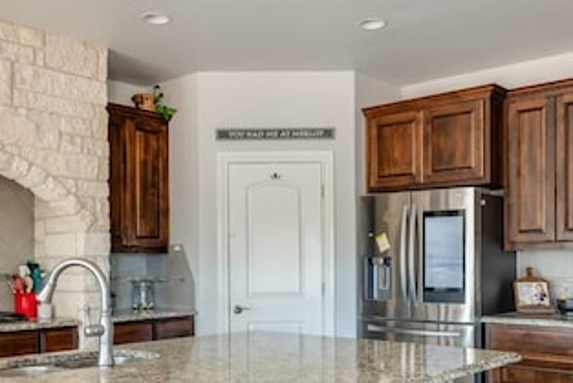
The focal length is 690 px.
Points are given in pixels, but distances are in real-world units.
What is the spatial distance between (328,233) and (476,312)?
1.19m

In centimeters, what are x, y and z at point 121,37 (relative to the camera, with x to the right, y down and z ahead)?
(-102, -94, 435)

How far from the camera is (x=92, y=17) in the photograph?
157 inches

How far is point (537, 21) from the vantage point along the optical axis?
4171mm

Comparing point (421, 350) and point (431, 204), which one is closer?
point (421, 350)

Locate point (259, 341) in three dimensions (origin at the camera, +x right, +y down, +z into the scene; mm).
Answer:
(-120, 654, 2928)

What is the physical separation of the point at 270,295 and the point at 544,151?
2.10 meters

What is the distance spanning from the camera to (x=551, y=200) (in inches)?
175

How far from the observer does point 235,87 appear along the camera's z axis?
202 inches

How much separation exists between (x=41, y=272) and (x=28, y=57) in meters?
1.40

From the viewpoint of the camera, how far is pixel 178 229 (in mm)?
5147

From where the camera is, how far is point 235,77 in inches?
202

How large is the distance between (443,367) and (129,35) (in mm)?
2981

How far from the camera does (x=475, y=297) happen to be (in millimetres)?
4410

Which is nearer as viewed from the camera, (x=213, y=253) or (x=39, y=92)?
(x=39, y=92)

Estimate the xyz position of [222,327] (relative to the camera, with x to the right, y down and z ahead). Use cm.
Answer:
(-47, 99, 491)

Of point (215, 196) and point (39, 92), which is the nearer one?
point (39, 92)

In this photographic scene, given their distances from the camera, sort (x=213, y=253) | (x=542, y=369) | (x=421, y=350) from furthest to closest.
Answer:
1. (x=213, y=253)
2. (x=542, y=369)
3. (x=421, y=350)

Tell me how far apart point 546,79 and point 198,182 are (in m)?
2.54

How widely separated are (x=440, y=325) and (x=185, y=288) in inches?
73.1

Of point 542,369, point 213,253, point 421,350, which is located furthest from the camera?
point 213,253

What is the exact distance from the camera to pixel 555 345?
4114mm

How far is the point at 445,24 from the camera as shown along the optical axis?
422 centimetres
